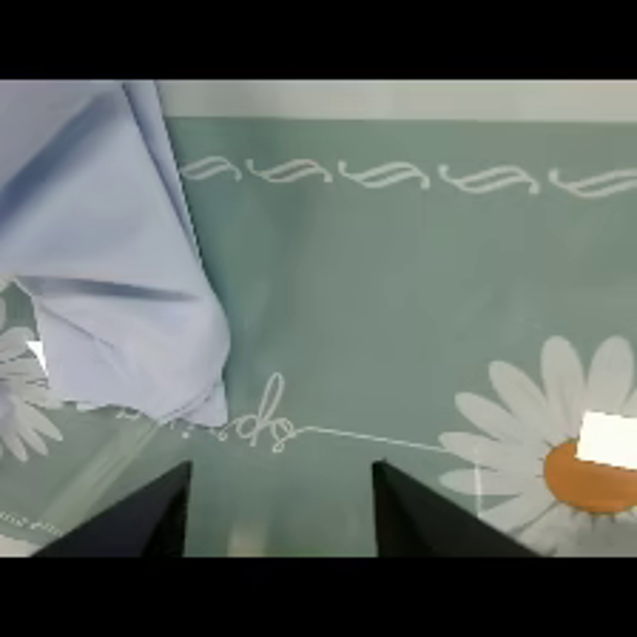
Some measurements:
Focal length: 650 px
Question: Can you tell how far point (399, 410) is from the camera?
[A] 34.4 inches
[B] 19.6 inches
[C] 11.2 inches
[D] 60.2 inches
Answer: [C]

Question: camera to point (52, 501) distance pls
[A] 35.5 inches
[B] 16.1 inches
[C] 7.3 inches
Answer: [B]

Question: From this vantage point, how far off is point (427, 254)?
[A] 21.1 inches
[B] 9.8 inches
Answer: [B]

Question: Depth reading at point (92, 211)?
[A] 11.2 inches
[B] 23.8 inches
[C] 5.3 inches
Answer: [A]

